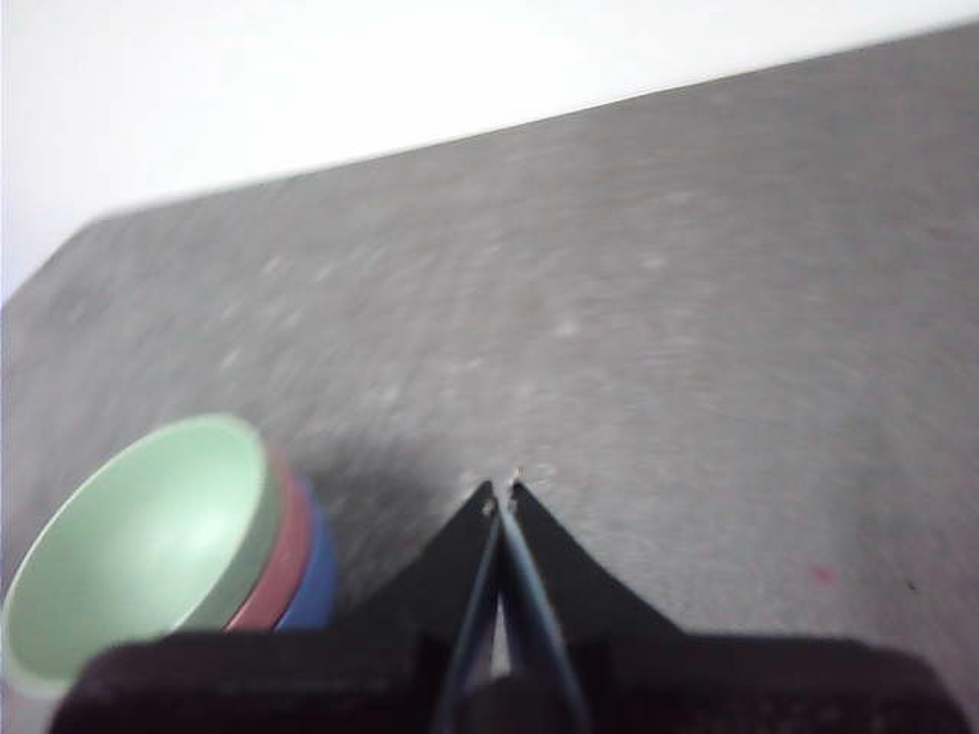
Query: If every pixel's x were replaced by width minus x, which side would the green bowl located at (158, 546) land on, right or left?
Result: right
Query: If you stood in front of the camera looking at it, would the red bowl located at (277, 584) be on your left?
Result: no
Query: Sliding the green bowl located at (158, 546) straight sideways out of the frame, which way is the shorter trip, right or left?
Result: left
